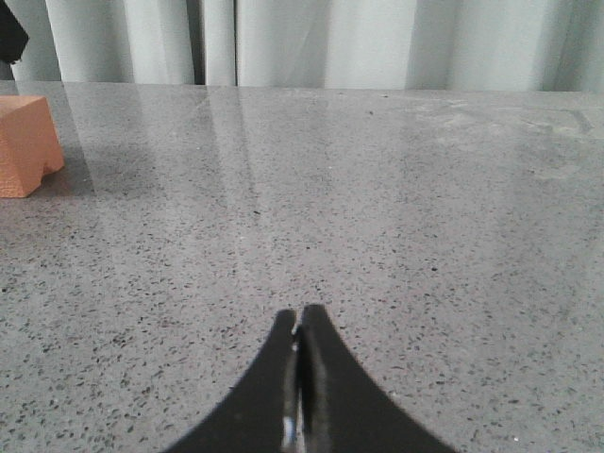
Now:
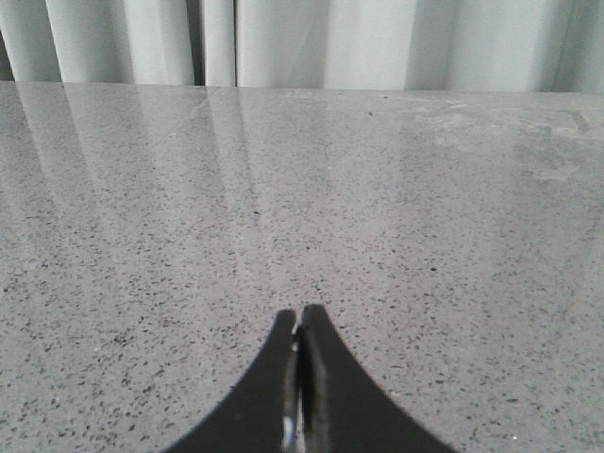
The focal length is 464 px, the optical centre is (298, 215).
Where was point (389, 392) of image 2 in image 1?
[389, 393]
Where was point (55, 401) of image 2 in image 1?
[53, 402]
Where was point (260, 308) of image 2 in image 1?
[260, 308]
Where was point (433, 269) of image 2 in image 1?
[434, 269]
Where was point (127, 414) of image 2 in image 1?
[126, 416]
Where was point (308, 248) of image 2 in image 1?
[308, 248]
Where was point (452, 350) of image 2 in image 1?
[453, 351]
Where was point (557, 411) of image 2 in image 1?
[558, 412]
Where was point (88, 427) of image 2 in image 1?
[86, 429]
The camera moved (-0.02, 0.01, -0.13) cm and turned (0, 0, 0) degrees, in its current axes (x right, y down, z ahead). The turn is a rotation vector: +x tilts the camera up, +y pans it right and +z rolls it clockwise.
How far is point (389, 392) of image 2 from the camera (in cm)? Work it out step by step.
Match in image 1: (389, 393)
Lens distortion: small
Without the rotation = (389, 393) rotated by (0, 0, 0) degrees = (389, 393)
Disparity in y = 393 - 392 = 1 px, too small to triangulate
Estimated depth ≈ 19.2 cm
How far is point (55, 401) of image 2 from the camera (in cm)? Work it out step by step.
Match in image 1: (53, 402)
Lens distortion: small
Without the rotation = (53, 402) rotated by (0, 0, 0) degrees = (53, 402)
Disparity in x = 53 - 55 = -2 px, too small to triangulate
Estimated depth ≈ 19.0 cm
